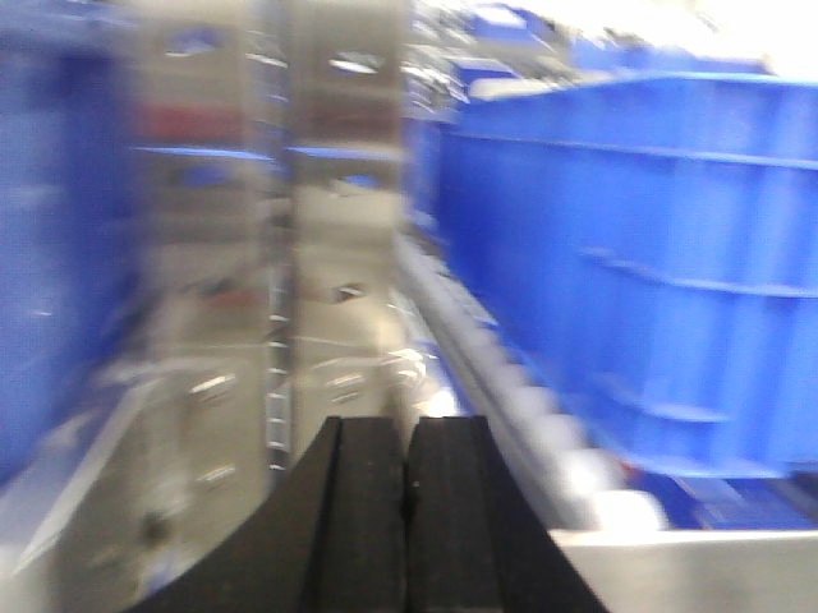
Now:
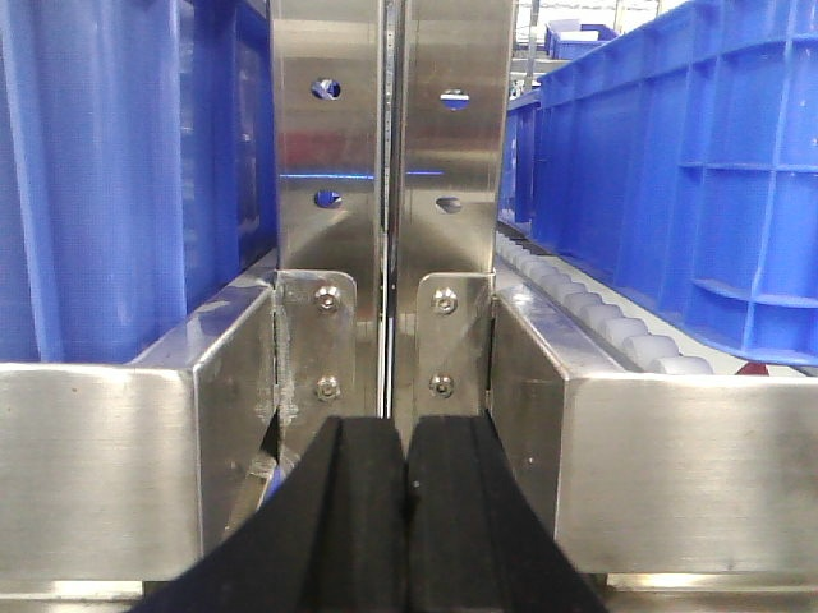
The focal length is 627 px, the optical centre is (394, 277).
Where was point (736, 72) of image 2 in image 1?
[642, 172]
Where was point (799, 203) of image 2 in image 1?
[696, 316]
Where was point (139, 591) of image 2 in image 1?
out of view
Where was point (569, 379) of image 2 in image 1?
hidden
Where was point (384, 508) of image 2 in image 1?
on the gripper
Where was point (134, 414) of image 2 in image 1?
out of view
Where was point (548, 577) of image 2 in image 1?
on the gripper
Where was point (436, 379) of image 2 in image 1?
hidden
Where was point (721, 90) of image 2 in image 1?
[626, 186]
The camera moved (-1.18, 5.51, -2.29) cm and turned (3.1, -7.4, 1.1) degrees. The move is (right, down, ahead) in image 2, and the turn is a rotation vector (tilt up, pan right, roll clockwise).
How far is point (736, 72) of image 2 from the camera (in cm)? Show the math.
Match in image 1: (642, 172)
Lens distortion: small
Without the rotation = (642, 172) rotated by (-3.1, 7.4, -1.1) degrees = (737, 195)
Shift in y = 195 - 72 = 123 px
Pixels from centre = 195 - 277 = -82 px
Depth = (focal length × move down - pixels from centre × move ahead) / shift = (627 × 5.51 - (-82) × (-2.29)) / 123 = (3454.77 - 187.78) / 123 = 3266.99 / 123 = 26.6 cm
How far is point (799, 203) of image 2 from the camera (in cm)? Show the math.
Match in image 1: (696, 316)
Lens distortion: small
Without the rotation = (696, 316) rotated by (-3.1, 7.4, -1.1) degrees = (806, 347)
Shift in y = 347 - 203 = 144 px
Pixels from centre = 347 - 277 = 70 px
Depth = (focal length × move down - pixels from centre × move ahead) / shift = (627 × 5.51 - 70 × (-2.29)) / 144 = (3454.77 - (-160.3)) / 144 = 3615.07 / 144 = 25.1 cm
